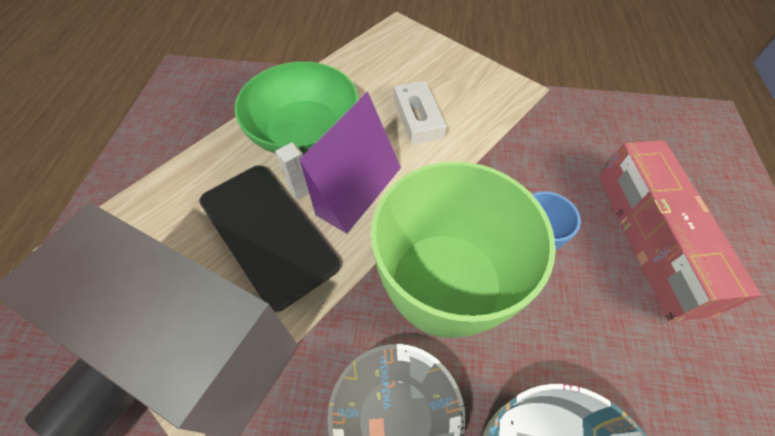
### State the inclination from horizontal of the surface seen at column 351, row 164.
65 deg.

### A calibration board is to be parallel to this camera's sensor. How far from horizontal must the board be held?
32 deg.

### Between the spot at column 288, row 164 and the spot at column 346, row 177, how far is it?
5 centimetres.

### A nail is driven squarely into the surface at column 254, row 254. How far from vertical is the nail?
0 deg.

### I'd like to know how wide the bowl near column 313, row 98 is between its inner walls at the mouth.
12 centimetres.

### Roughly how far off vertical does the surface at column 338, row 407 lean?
29 deg.

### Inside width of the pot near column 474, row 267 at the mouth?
11 centimetres.

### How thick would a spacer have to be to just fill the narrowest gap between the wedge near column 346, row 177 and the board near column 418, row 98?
3 centimetres.

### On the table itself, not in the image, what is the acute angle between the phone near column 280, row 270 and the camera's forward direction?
38 deg.

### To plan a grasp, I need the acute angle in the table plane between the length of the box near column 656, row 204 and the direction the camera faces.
6 deg.

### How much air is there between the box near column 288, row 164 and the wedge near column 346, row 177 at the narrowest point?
2 centimetres.

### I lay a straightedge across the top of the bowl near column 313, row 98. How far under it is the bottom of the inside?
3 centimetres.

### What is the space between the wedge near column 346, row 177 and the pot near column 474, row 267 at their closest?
5 centimetres.

